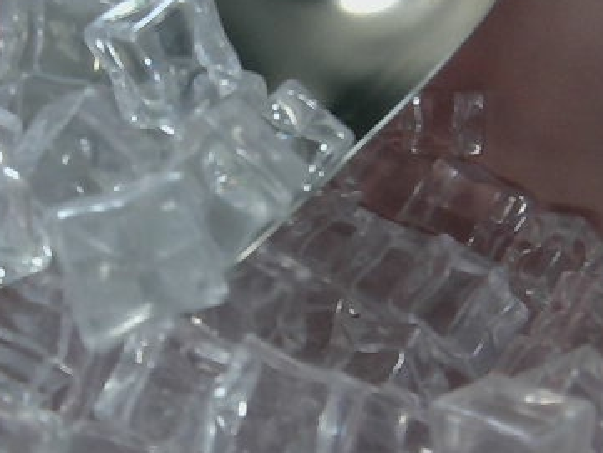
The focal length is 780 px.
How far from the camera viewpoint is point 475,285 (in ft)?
0.68

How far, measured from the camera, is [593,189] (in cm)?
21.8

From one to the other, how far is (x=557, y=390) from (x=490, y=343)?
0.150 ft

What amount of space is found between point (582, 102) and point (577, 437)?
106 mm

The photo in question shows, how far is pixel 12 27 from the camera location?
15.5cm

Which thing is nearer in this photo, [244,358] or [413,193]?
[244,358]

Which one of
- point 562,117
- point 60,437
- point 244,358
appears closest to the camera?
point 60,437

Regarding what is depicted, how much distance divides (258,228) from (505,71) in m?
0.12

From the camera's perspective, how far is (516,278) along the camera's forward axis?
0.21m

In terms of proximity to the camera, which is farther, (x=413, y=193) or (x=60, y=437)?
(x=413, y=193)

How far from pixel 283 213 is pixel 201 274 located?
2.5cm

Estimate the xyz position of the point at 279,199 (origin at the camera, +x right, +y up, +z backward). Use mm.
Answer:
(-4, 5, -141)

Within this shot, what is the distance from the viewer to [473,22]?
0.18m

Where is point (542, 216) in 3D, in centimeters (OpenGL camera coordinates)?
(6.5, 0.3, -21.9)

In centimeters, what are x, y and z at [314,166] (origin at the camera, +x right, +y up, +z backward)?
(0.2, 1.2, -15.3)

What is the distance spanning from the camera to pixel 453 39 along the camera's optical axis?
178 millimetres

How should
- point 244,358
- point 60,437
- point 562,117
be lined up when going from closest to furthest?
point 60,437 < point 244,358 < point 562,117

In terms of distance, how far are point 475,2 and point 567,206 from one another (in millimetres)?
72

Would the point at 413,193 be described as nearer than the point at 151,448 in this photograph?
No

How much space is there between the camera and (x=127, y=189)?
13.0 centimetres

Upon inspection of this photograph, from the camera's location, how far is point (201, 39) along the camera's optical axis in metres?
0.16

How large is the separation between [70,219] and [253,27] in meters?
0.09

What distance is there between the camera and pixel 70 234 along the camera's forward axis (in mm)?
127
